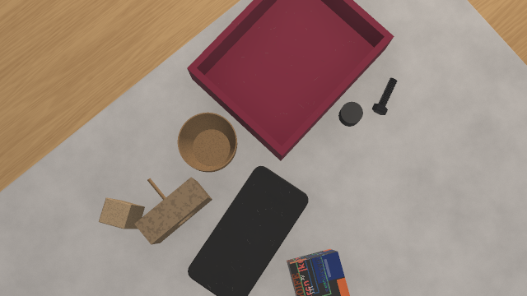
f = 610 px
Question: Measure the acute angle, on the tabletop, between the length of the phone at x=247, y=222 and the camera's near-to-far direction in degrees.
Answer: 34 deg

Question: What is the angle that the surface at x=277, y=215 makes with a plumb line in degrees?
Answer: 90 deg

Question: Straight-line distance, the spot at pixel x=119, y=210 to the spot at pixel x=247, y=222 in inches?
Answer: 6.0 in

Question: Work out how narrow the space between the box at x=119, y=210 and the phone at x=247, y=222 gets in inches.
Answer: 3.0 in

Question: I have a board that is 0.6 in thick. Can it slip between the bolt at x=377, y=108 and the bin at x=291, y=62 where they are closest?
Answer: Yep

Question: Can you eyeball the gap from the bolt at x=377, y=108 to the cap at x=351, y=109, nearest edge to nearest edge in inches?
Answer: 0.6 in

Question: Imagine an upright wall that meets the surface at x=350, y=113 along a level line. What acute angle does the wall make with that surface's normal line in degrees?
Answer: 0 deg

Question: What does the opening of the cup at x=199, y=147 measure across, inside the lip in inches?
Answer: 2.5 in

